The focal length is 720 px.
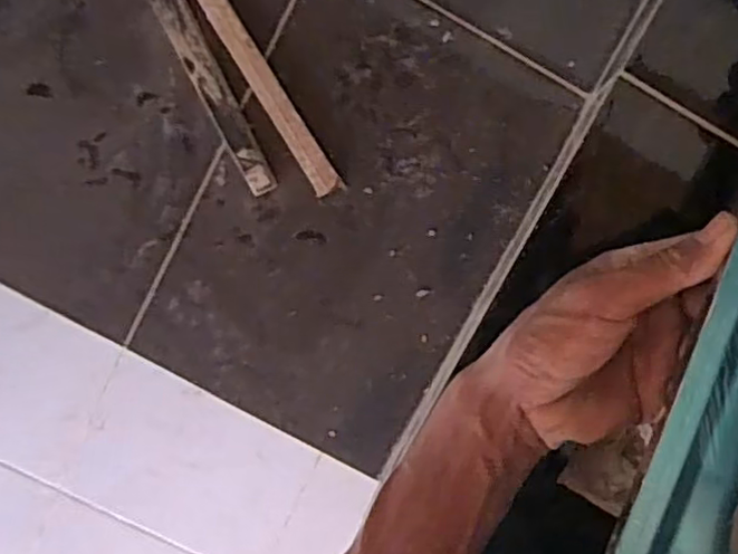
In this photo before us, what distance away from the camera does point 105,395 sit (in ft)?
5.197

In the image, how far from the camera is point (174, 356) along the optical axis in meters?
0.523

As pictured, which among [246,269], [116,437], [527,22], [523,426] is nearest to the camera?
[523,426]

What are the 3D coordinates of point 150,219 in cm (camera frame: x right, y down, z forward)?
(-14.0, -3.7, 51.9)

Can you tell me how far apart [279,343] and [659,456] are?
11.65 inches

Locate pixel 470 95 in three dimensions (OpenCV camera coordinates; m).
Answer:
(0.067, -0.116, 0.463)

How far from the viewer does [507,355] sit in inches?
12.64

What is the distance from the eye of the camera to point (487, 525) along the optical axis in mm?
336

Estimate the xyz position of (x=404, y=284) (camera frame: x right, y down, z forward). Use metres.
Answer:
(0.027, 0.006, 0.487)

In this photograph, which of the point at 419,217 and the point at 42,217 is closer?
the point at 419,217

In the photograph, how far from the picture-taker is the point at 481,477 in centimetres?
33.1

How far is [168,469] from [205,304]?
1176mm

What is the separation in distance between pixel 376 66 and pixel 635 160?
186 mm

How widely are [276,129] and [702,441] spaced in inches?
12.92

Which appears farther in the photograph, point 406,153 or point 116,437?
point 116,437

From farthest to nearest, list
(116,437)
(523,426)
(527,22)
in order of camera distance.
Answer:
(116,437), (527,22), (523,426)

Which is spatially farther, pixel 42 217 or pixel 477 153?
pixel 42 217

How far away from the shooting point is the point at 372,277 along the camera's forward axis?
493 millimetres

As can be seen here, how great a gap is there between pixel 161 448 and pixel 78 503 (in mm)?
186

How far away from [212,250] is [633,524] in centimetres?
33.8

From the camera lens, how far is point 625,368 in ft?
1.069

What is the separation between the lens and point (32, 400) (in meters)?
1.589

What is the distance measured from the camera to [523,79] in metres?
0.455
